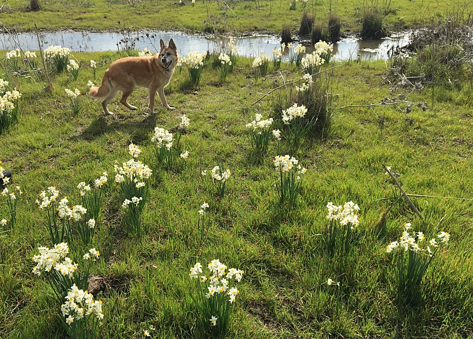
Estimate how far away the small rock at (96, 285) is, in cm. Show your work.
Endpoints: (93, 275), (93, 294)
Actual size ≈ 18.2 cm
Size in the image = 294 - 275 = 19 px
Focal length ≈ 310 px
Distance = focal length · actual size / size in the image = 310 · 18.2 / 19 = 296.9 cm
